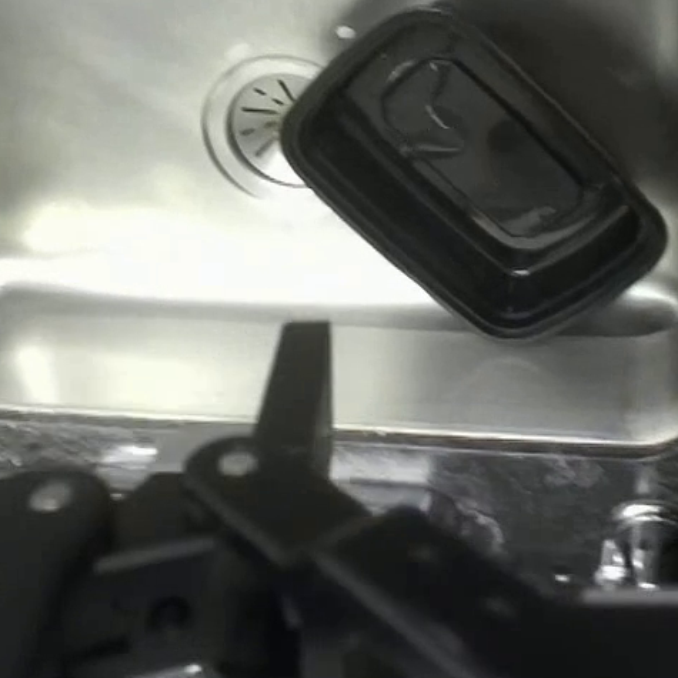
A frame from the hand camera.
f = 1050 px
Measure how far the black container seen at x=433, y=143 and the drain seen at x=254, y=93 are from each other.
approx. 4.8 inches
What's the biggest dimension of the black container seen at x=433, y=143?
approx. 8.8 inches
